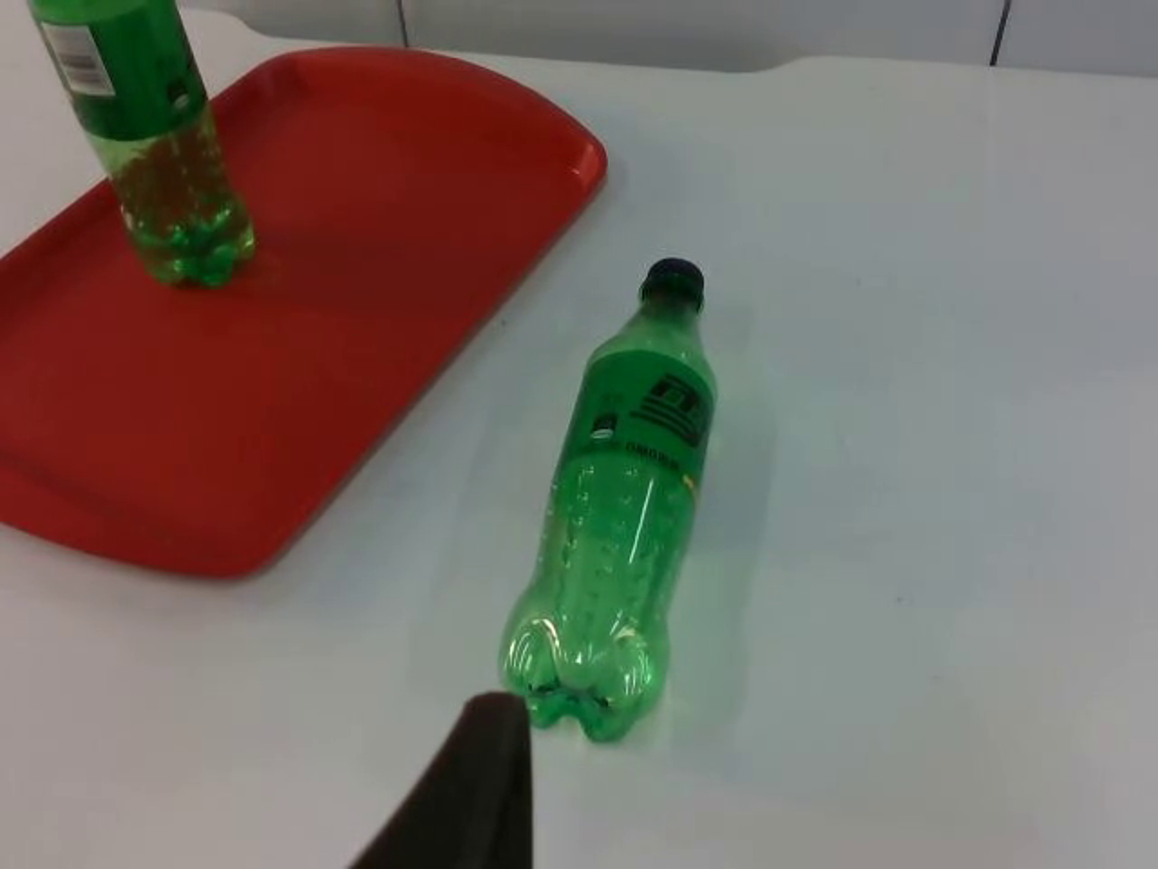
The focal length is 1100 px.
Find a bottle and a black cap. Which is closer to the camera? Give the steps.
Bottle: at (585, 641), depth ≈ 40.0 cm
Black cap: at (677, 279), depth ≈ 53.0 cm
Comparison: 40.0 < 53.0
Answer: bottle
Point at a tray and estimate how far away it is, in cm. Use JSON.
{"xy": [183, 426], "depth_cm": 53.4}
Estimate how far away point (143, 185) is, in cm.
54.7
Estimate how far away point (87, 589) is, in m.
0.479
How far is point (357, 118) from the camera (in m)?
0.698
